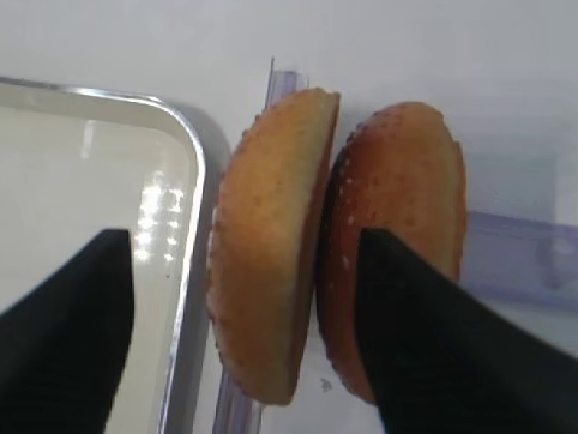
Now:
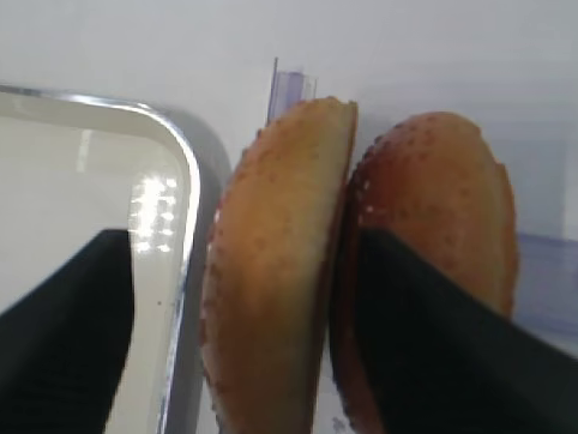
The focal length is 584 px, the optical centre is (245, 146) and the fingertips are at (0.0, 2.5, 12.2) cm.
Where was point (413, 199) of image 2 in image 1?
[383, 171]
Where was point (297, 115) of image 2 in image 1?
[289, 101]
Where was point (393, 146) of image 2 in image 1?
[370, 130]
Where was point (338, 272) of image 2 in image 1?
[323, 234]
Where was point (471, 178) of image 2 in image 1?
[431, 152]
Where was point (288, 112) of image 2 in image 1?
[281, 99]
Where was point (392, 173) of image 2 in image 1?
[368, 151]
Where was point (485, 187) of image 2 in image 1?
[441, 159]
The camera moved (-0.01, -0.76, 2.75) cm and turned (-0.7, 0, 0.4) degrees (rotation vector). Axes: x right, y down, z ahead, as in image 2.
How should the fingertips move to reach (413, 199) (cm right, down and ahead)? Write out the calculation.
In image 1: (383, 171)
Lens distortion: small
Without the rotation = (383, 171) rotated by (0.7, 0, -0.4) degrees = (383, 163)
Shift in y = 163 - 199 = -36 px
Pixels from centre = 163 - 146 = 17 px
Depth = (focal length × move down - pixels from centre × move ahead) / shift = (584 × (-0.76) - 17 × 2.75) / (-36) = (-443.84 - 46.75) / (-36) = -490.59 / (-36) = 13.6 cm
Right of the camera = (x - centre x) × depth / focal length = (413 - 245) × 13.6 / 584 = 3.9 cm
Down from the camera = (y - centre y) × depth / focal length = (199 - 146) × 13.6 / 584 = 1.2 cm
From the fingertips = (right, down, depth) - fingertips = (3.9, 1.2, 13.6) - (0.0, 2.5, 12.2) = (3.9, -1.3, 1.4) cm
Between the fingers? no
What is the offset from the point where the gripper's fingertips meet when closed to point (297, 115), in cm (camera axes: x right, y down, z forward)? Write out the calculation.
In image 1: (289, 101)
Lens distortion: small
Without the rotation = (289, 101) rotated by (0.7, 0, -0.4) degrees = (289, 94)
Shift in y = 94 - 115 = -21 px
Pixels from centre = 94 - 146 = -52 px
Depth = (focal length × move down - pixels from centre × move ahead) / shift = (584 × (-0.76) - (-52) × 2.75) / (-21) = (-443.84 - (-143)) / (-21) = -300.84 / (-21) = 14.3 cm
Right of the camera = (x - centre x) × depth / focal length = (297 - 245) × 14.3 / 584 = 1.3 cm
Down from the camera = (y - centre y) × depth / focal length = (115 - 146) × 14.3 / 584 = -0.8 cm
From the fingertips = (right, down, depth) - fingertips = (1.3, -0.8, 14.3) - (0.0, 2.5, 12.2) = (1.3, -3.3, 2.1) cm
Between the fingers? no
